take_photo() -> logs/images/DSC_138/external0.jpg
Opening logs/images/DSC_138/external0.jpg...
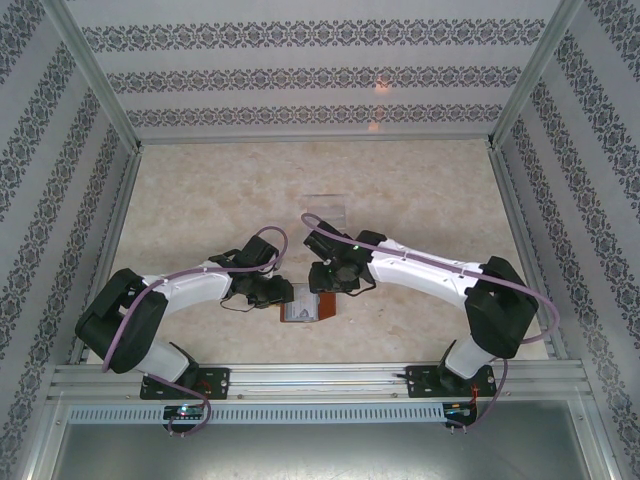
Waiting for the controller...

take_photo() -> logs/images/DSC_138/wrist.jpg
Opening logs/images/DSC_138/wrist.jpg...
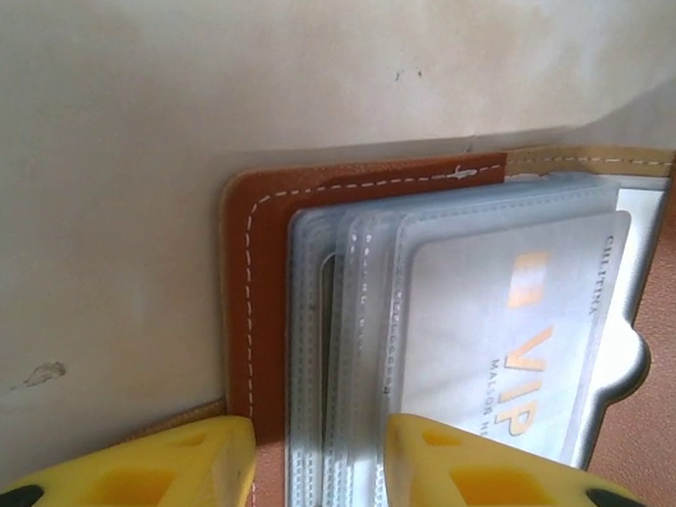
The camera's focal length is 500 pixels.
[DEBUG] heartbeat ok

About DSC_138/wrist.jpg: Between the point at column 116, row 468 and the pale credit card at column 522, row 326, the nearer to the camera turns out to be the point at column 116, row 468.
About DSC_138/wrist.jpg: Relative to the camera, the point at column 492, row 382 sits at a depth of 104 millimetres.
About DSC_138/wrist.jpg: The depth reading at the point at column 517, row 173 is 103 millimetres.
